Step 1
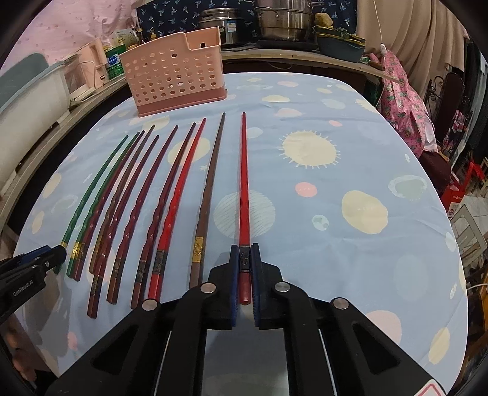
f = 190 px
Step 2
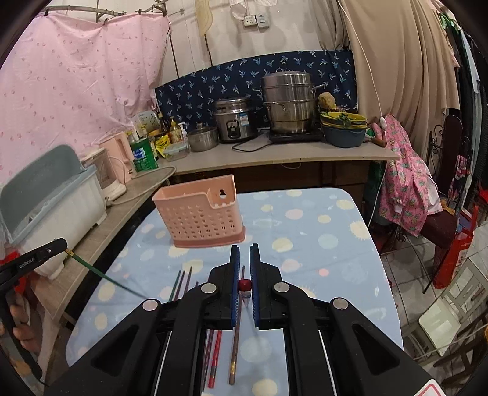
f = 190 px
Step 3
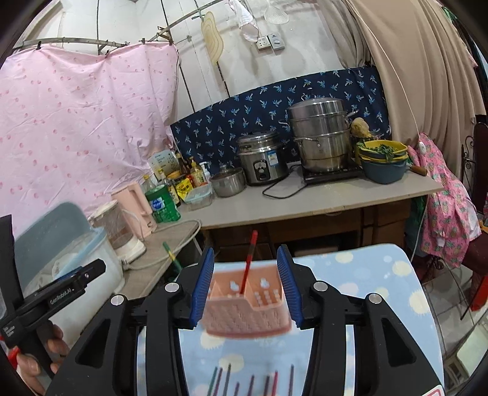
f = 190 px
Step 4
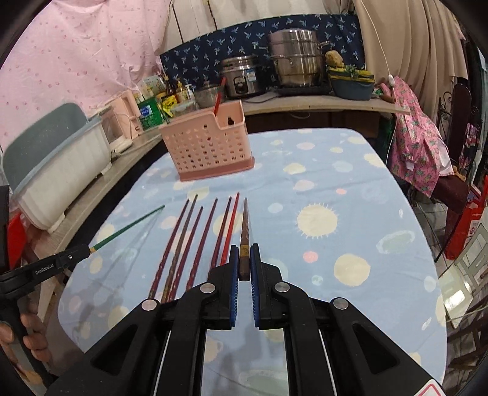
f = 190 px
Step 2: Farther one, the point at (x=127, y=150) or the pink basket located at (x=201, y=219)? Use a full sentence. Measured from the camera, the farther of the point at (x=127, y=150) and the pink basket located at (x=201, y=219) is the point at (x=127, y=150).
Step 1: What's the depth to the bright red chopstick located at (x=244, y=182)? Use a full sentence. The range from the camera to the bright red chopstick located at (x=244, y=182) is 16.8 cm.
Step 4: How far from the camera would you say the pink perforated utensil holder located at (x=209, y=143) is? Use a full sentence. The pink perforated utensil holder located at (x=209, y=143) has a depth from the camera of 37.5 cm.
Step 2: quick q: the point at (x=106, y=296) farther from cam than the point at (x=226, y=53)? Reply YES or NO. NO.
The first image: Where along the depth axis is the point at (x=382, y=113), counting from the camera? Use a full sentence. From where the picture was taken, the point at (x=382, y=113) is about 65.6 cm away.
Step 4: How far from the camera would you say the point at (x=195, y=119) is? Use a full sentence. The distance from the camera to the point at (x=195, y=119) is 33.9 cm.
